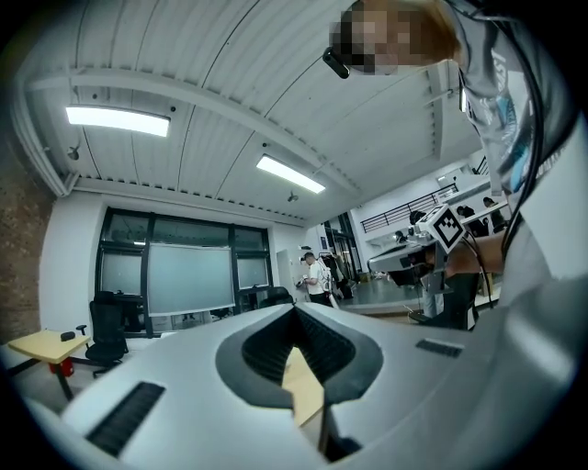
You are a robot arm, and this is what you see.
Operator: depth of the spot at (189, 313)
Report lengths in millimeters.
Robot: About 2015 mm from the camera.
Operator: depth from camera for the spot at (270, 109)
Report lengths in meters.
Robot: It's 1.222 m away.
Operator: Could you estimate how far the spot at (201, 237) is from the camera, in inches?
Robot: Somewhere near 105.3 in.
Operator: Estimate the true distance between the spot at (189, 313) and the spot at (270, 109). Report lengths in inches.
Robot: Somewhere around 135.3 in.
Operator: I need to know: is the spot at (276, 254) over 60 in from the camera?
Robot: yep
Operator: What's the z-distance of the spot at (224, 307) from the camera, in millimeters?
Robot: The camera is 2474 mm from the spot at (224, 307).
